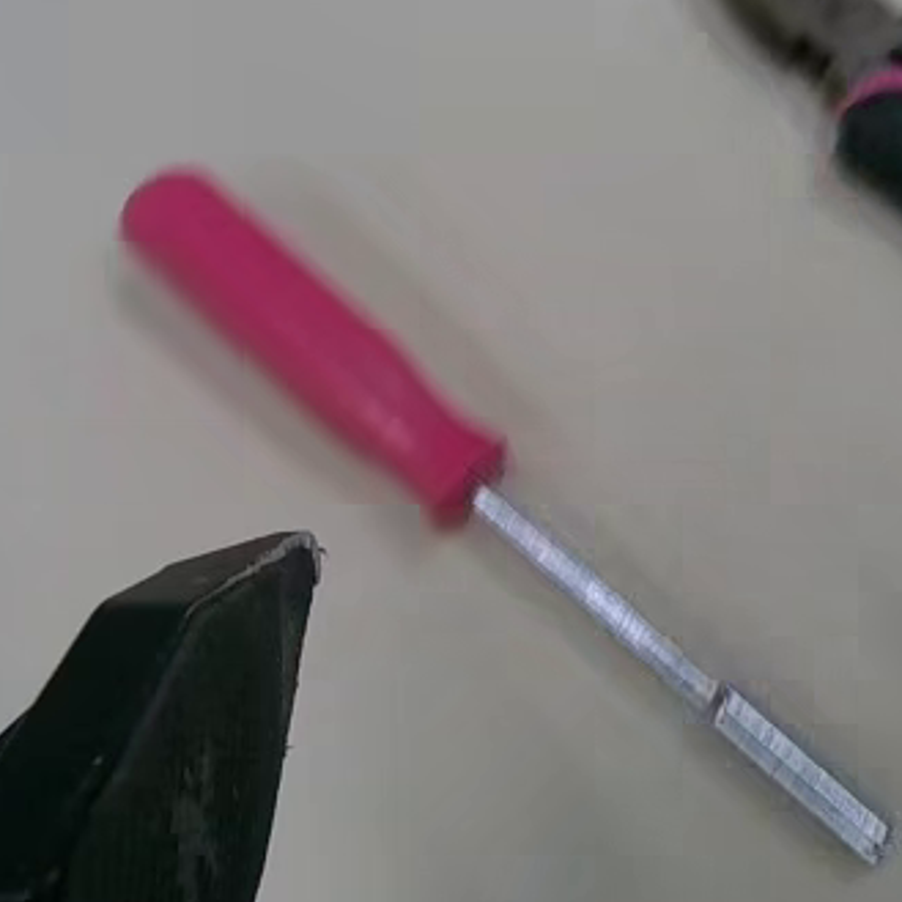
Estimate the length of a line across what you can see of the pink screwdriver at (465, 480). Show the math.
Real span: about 17.3 cm
Edge pixels: (143, 188), (882, 858)
Apparent span = sqrt((882 - 143)^2 + (858 - 188)^2) = 998 px
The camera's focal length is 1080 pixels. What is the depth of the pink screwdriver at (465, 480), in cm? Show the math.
Depth = focal length * real span / apparent span = 1080 * 17.3 / 998 = 18.7 cm
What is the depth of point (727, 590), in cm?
19.2
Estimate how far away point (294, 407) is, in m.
0.209
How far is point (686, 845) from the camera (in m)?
0.173
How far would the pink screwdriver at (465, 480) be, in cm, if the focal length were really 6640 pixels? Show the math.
Depth = focal length * real span / apparent span = 6640 * 17.3 / 998 = 115.1 cm
